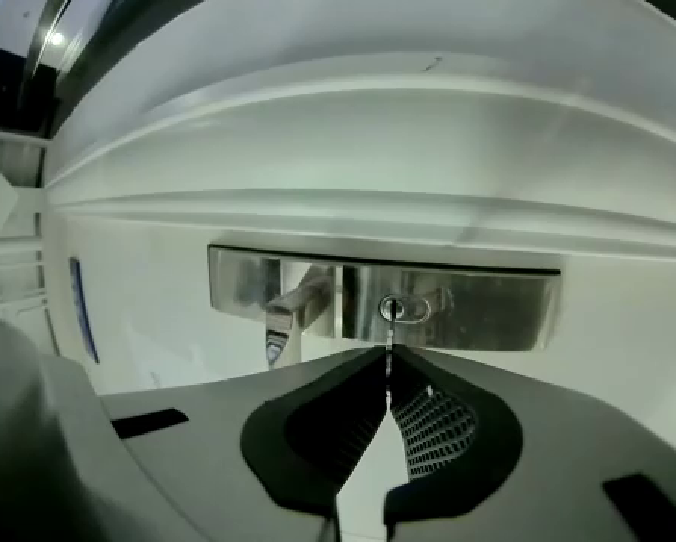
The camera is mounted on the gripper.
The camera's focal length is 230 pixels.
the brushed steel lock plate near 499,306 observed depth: 5.7in
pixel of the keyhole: 392,308
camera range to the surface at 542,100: 2.8in
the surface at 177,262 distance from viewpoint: 10.5in
